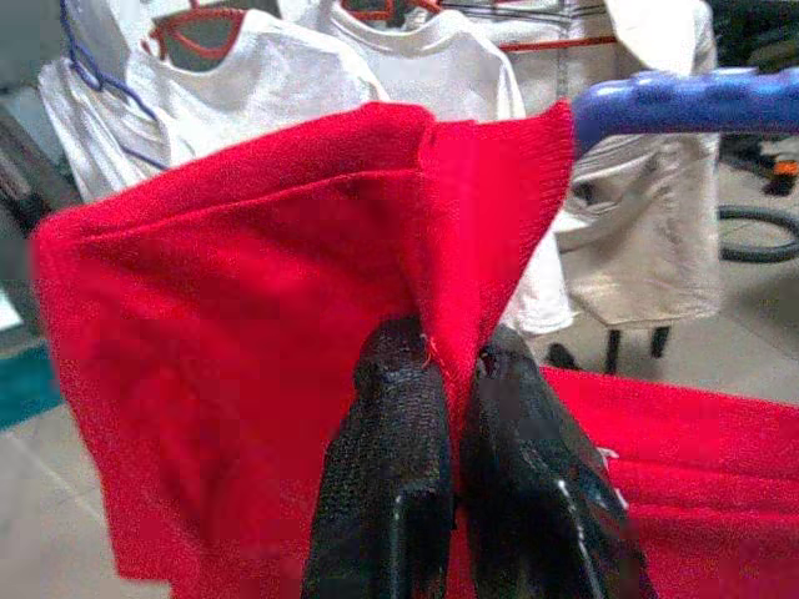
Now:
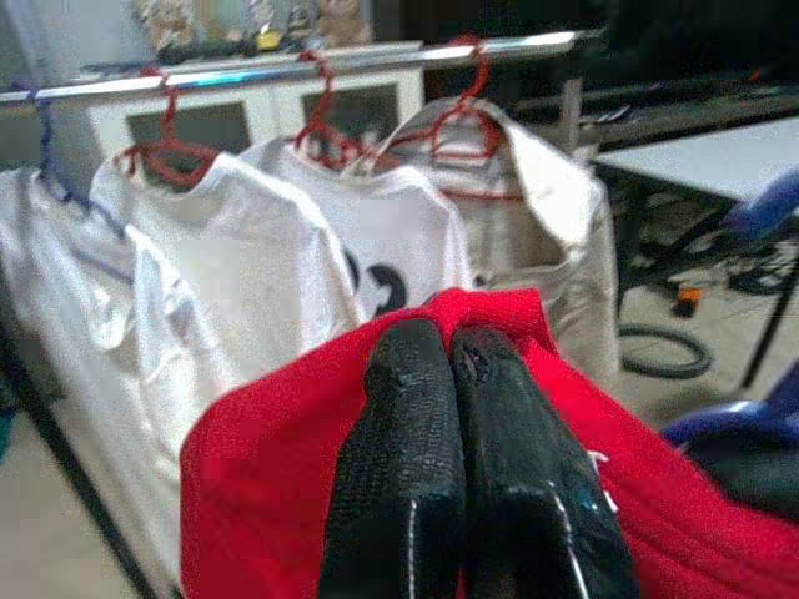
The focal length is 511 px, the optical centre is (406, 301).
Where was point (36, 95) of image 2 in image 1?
out of view
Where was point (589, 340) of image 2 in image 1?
[684, 211]
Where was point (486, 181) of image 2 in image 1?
[559, 24]
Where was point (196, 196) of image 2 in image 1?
[229, 68]
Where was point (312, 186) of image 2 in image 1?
[357, 50]
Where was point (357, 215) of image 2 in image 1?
[412, 77]
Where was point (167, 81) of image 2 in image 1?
out of view
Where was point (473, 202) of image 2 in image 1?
[543, 54]
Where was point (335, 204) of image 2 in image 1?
[385, 67]
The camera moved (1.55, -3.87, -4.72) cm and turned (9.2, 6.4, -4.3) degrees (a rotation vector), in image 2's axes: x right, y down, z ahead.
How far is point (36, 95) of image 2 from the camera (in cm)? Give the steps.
Same point in image 1: out of view, so can't triangulate
Depth ≈ 41.2 cm
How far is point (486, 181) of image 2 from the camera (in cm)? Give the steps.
Same point in image 1: (559, 24)
Lens distortion: small
With the camera's turn undone = (559, 24) rotated by (-9.2, -6.4, 4.3) degrees = (506, 137)
Shift in y = 137 − 181 = -44 px
Pixels from centre = 137 − 301 = -164 px
Depth = (focal length × move down − pixels from centre × move ahead) ÷ shift = (511 × (-3.87) − (-164) × (-4.72)) ÷ (-44) = (-1977.57 − 774.08) ÷ (-44) = -2751.65 ÷ (-44) = 62.5 cm
